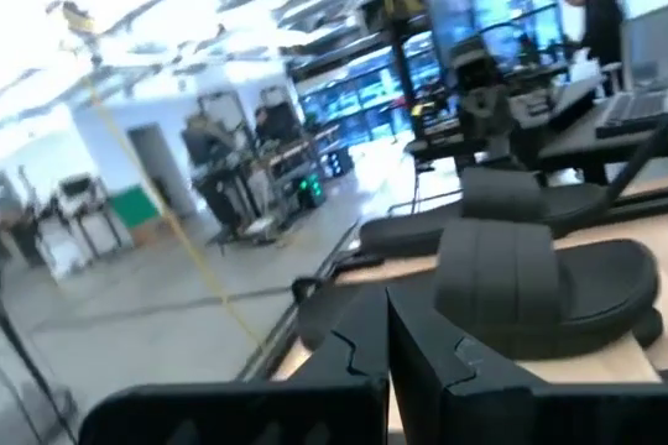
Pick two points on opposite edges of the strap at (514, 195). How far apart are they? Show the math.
Actual size ≈ 7.5 cm
Edge pixels: (463, 192), (542, 198)
Size in pixels = √((542 - 463)² + (198 - 192)²) = 79 px
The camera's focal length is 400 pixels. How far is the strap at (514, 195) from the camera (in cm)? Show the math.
Depth = focal length · actual size / size in pixels = 400 · 7.5 / 79 = 38.0 cm
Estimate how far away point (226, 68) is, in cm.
480.5
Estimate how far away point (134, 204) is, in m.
5.008
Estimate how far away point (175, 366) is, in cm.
224.9
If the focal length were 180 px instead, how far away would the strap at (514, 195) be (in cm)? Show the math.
Depth = focal length · actual size / size in pixels = 180 · 7.5 / 79 = 17.1 cm
